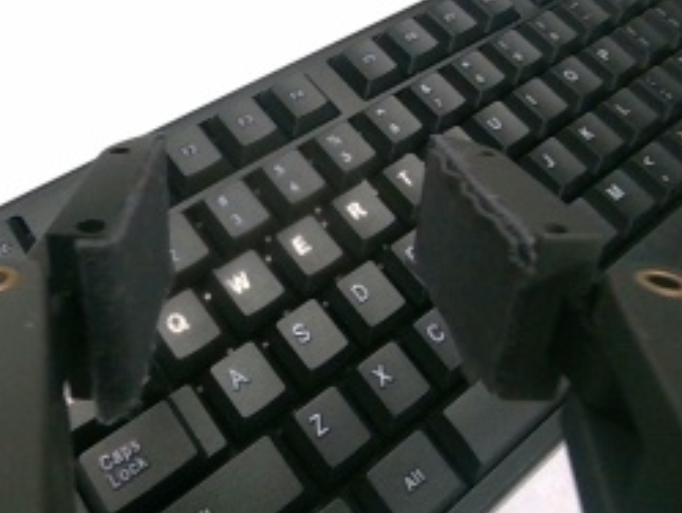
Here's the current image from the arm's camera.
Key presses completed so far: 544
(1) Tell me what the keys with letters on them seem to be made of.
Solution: Plastic
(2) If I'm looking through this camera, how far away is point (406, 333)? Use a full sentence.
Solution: The depth at point (406, 333) is 15.1 cm.
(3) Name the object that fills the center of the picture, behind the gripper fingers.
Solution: A black computer keyboard
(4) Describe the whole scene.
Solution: A black keyboard lies at an angle on a white surface, with its rows of keys running diagonally up to the right. Two dark gripper fingers reach in from the left and right sides, partly covering some of the keys.
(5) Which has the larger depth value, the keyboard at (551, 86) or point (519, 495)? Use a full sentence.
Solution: In this photo, of the keyboard at (551, 86) and point (519, 495), the more distant one is the keyboard at (551, 86).
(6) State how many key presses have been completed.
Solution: 544 key presses
